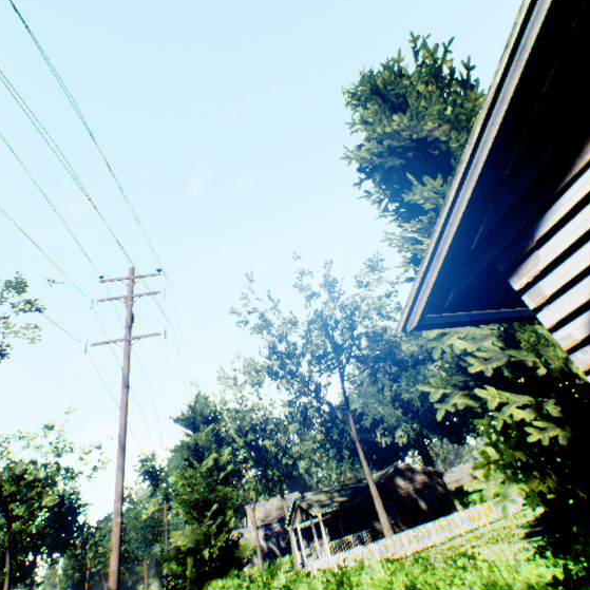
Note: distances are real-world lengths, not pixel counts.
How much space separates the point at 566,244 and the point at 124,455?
10158mm

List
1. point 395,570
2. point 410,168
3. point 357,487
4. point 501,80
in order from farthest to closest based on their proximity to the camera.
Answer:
1. point 357,487
2. point 410,168
3. point 395,570
4. point 501,80

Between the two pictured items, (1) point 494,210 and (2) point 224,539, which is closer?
(1) point 494,210

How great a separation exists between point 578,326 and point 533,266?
0.70 m

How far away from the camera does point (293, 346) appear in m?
30.3

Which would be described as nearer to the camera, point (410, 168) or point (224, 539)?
point (410, 168)

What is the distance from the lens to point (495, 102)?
123 inches

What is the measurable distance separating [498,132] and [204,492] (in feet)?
101

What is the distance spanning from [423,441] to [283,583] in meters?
44.7

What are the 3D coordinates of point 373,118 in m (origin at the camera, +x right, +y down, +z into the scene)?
(3.49, -7.85, 14.56)

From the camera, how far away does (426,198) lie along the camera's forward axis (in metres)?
10.6

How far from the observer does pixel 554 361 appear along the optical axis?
23.1ft

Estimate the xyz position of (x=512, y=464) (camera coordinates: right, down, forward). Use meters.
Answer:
(4.82, 3.73, 7.56)

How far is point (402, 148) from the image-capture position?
12.3m

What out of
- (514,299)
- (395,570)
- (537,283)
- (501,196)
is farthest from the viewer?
(395,570)

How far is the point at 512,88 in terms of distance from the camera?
298 centimetres

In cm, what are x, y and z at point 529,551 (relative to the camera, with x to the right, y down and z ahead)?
(957, 1040, 1409)

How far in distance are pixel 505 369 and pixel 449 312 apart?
192 inches

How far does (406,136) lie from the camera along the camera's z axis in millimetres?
12140

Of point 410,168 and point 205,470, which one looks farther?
point 205,470

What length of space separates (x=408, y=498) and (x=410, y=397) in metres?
13.8

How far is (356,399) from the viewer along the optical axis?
166 feet

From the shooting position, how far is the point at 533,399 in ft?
25.4
